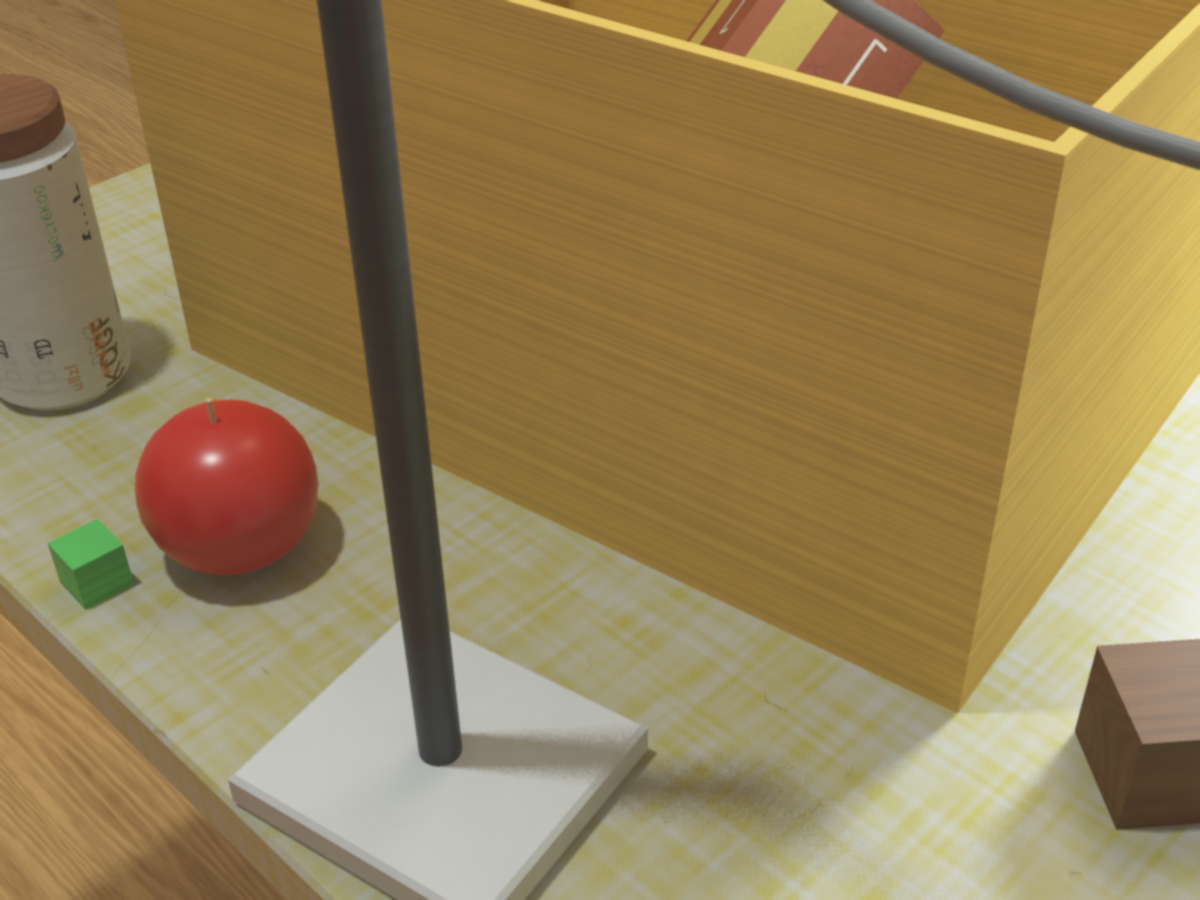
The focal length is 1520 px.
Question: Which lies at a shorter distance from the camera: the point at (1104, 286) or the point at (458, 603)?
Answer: the point at (1104, 286)

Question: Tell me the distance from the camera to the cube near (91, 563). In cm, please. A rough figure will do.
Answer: approximately 58 cm

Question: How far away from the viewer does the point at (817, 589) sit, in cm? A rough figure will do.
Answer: approximately 55 cm

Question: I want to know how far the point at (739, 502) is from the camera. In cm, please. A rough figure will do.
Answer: approximately 55 cm

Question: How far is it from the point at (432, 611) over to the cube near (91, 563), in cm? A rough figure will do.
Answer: approximately 19 cm

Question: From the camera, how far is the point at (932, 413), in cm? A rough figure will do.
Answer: approximately 48 cm

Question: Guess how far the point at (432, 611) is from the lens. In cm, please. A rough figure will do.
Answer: approximately 46 cm

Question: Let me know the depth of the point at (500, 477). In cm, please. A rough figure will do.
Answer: approximately 63 cm

